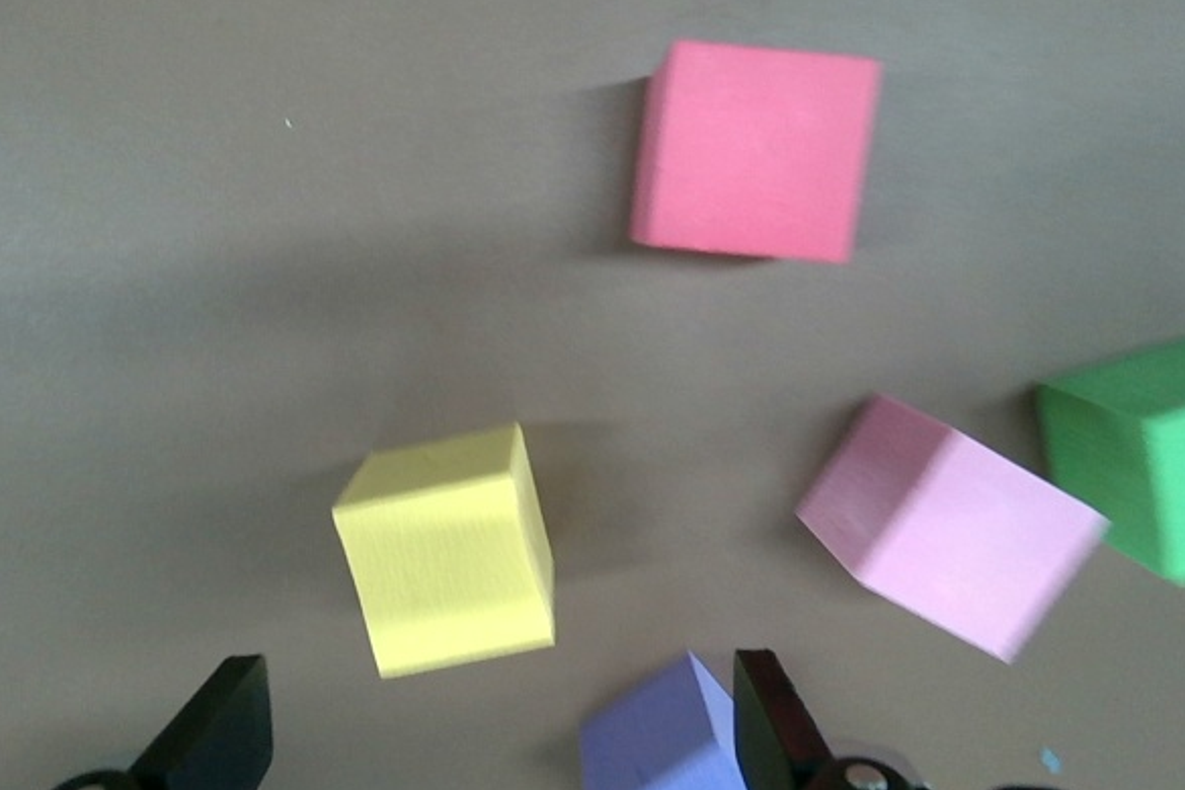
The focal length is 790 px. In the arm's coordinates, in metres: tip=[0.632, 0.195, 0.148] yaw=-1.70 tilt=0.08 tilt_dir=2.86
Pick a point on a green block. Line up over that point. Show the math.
Green block: pixel (1127, 454)
Spot straight below the gripper: (520, 517)
Offset right in the image ≈ 0.207 m
Offset up in the image ≈ 0.011 m
Image right, in the arm's axes = (cos(yaw), sin(yaw)) = (cos(-1.70), sin(-1.70)) = (-0.129, -0.992)
Image up, in the arm's axes = (-sin(yaw), cos(yaw)) = (0.992, -0.129)
Move = offset right × image right + offset up × image up = 0.207 × (-0.129, -0.992) + 0.011 × (0.992, -0.129) = (-0.016, -0.207) m
New position = tip + move = (0.632, 0.195) + (-0.016, -0.207) = (0.616, -0.012) m
Distance to move = √((-0.016)² + (-0.207)²) = 0.208 m
Lined up already (within 0.02 m)? 0.208 ≥ 0.02, so no
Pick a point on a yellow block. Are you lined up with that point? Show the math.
Yellow block: pixel (448, 549)
Spot straight below the gripper: (520, 517)
Offset right in the image ≈ -0.023 m
Offset up in the image ≈ -0.010 m
Image right, in the arm's axes = (cos(yaw), sin(yaw)) = (cos(-1.70), sin(-1.70)) = (-0.129, -0.992)
Image up, in the arm's axes = (-sin(yaw), cos(yaw)) = (0.992, -0.129)
Move = offset right × image right + offset up × image up = -0.023 × (-0.129, -0.992) + (-0.010) × (0.992, -0.129) = (-0.007, 0.024) m
New position = tip + move = (0.632, 0.195) + (-0.007, 0.024) = (0.625, 0.219) m
Distance to move = √((-0.007)² + 0.024²) = 0.025 m
Lined up (within 0.02 m)? 0.025 ≥ 0.02, so no
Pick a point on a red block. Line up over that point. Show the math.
Red block: pixel (756, 150)
Spot straight below the gripper: (520, 517)
Offset right in the image ≈ 0.071 m
Offset up in the image ≈ 0.111 m
Image right, in the arm's axes = (cos(yaw), sin(yaw)) = (cos(-1.70), sin(-1.70)) = (-0.129, -0.992)
Image up, in the arm's axes = (-sin(yaw), cos(yaw)) = (0.992, -0.129)
Move = offset right × image right + offset up × image up = 0.071 × (-0.129, -0.992) + 0.111 × (0.992, -0.129) = (0.101, -0.085) m
New position = tip + move = (0.632, 0.195) + (0.101, -0.085) = (0.733, 0.110) m
Distance to move = √(0.101² + (-0.085)²) = 0.132 m
Lined up already (within 0.02 m)? 0.132 ≥ 0.02, so no
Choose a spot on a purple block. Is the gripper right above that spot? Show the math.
Purple block: pixel (661, 772)
Spot straight below the gripper: (520, 517)
Offset right in the image ≈ 0.048 m
Offset up in the image ≈ -0.105 m
Image right, in the arm's axes = (cos(yaw), sin(yaw)) = (cos(-1.70), sin(-1.70)) = (-0.129, -0.992)
Image up, in the arm's axes = (-sin(yaw), cos(yaw)) = (0.992, -0.129)
Move = offset right × image right + offset up × image up = 0.048 × (-0.129, -0.992) + (-0.105) × (0.992, -0.129) = (-0.110, -0.034) m
New position = tip + move = (0.632, 0.195) + (-0.110, -0.034) = (0.522, 0.161) m
Distance to move = √((-0.110)² + (-0.034)²) = 0.115 m
Lined up (within 0.02 m)? 0.115 ≥ 0.02, so no
